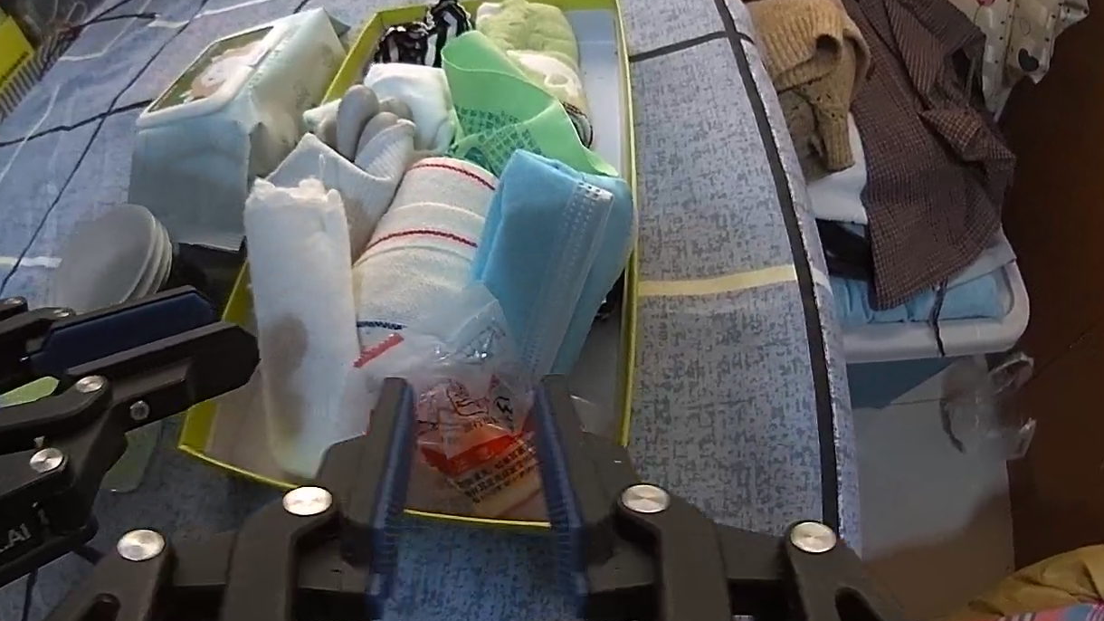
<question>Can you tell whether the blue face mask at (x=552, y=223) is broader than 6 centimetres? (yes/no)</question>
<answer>No</answer>
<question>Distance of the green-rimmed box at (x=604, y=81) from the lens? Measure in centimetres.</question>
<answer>29.1 centimetres</answer>
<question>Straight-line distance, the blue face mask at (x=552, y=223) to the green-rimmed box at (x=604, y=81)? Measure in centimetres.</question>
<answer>16.9 centimetres</answer>
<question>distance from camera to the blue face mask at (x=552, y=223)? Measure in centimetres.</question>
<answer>15.4 centimetres</answer>
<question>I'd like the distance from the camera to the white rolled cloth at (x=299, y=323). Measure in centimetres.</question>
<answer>17.5 centimetres</answer>
